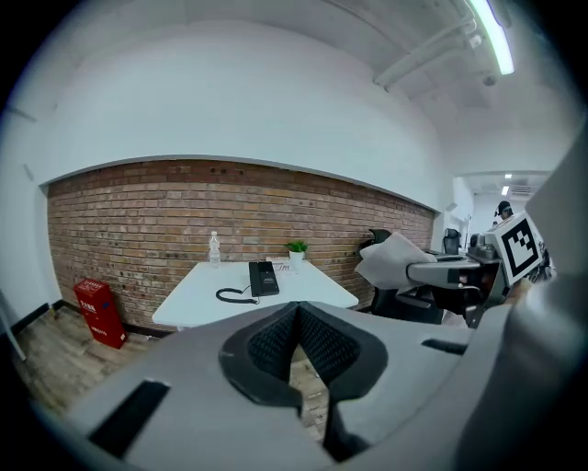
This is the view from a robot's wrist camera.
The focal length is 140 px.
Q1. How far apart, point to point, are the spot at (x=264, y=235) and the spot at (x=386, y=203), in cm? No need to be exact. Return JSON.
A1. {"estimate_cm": 134}

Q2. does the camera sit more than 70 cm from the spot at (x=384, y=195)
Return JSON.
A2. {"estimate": true}

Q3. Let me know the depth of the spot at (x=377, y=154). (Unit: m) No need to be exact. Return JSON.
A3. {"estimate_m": 1.08}

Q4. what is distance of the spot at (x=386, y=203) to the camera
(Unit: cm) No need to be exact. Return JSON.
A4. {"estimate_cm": 137}

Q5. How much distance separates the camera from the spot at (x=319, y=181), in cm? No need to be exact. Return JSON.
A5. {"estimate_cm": 107}

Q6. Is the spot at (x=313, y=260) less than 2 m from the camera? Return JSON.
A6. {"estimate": true}

